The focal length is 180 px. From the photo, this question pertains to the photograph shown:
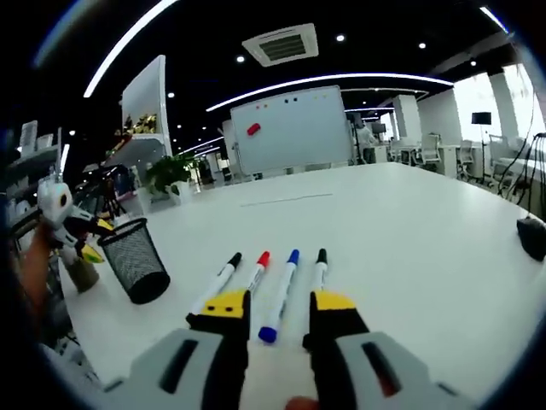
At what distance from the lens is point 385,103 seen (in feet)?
16.46

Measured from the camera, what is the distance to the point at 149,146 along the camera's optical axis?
107.3cm

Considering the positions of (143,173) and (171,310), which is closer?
(171,310)

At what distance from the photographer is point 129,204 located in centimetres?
89.4

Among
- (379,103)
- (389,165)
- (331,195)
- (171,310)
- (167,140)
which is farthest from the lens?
(379,103)

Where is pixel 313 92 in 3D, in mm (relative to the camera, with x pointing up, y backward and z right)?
(844, -1148, 240)

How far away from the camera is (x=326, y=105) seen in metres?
1.16

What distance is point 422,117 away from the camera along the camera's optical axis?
14.107 feet

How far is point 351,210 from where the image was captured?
0.35 m

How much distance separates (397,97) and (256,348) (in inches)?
277.85

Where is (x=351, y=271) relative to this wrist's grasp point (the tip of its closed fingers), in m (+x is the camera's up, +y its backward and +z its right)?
(-0.019, -0.053, 0.066)

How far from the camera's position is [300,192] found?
0.59 meters

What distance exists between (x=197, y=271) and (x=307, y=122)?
1.27m

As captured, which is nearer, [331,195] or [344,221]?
[344,221]

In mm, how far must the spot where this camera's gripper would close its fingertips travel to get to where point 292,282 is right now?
66

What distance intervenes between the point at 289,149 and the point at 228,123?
4416 mm

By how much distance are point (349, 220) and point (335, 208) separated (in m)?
0.07

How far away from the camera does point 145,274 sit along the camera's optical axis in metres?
0.17

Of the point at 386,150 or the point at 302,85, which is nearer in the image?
the point at 302,85

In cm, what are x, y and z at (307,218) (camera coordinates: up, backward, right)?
(-2.7, -36.3, 5.3)

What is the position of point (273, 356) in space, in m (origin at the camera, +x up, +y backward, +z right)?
(-0.115, -0.100, -0.006)

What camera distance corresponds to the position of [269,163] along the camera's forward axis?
1406 mm

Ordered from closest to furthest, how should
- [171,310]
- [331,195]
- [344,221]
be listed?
[171,310] → [344,221] → [331,195]

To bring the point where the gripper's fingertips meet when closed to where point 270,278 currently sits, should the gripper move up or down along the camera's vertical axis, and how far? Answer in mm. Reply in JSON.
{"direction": "down", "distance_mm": 32}

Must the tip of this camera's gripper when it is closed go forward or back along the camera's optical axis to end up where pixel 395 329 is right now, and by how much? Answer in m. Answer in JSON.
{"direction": "back", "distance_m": 0.034}

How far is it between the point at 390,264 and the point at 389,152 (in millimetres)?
5376

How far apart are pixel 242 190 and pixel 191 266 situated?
65.1 cm
